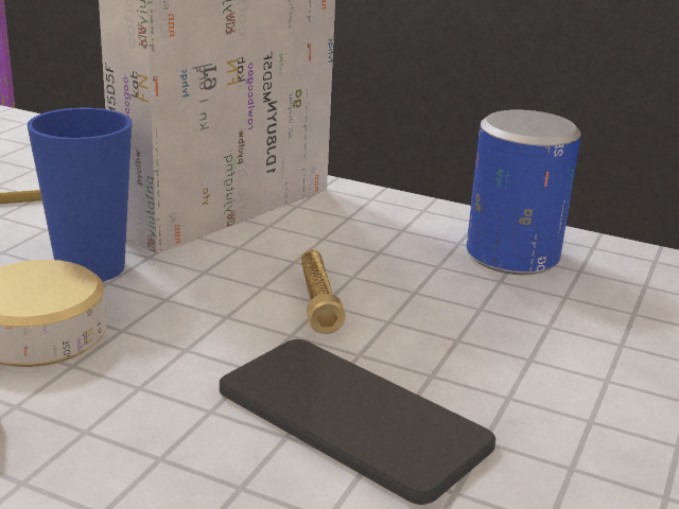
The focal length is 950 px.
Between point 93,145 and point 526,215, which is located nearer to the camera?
point 93,145

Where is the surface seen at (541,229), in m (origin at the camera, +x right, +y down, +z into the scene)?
(0.150, -0.018, 0.704)

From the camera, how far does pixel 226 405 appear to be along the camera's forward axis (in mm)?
550

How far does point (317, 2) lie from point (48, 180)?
0.271m

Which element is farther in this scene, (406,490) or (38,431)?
(38,431)

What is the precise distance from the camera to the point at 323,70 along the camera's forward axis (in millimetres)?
805

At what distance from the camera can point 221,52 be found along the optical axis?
710 millimetres

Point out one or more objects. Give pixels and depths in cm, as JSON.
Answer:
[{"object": "bolt", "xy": [323, 301], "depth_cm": 61.9}, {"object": "can", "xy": [522, 191], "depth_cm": 69.0}, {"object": "phone", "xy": [360, 419], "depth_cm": 53.0}, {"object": "cup", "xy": [84, 185], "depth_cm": 63.8}]

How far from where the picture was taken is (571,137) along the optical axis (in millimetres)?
685

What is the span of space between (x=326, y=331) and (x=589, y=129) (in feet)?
1.806

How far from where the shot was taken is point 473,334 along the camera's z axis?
2.093 feet

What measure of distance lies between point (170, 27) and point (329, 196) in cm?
23.9

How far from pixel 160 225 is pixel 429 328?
22.2 centimetres

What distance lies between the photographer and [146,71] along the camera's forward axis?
2.186ft

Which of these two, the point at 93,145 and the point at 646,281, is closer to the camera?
the point at 93,145

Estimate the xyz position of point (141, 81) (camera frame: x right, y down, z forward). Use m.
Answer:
(-0.140, -0.123, 0.673)

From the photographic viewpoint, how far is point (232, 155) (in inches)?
29.70

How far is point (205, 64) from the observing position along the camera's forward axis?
70.1 cm
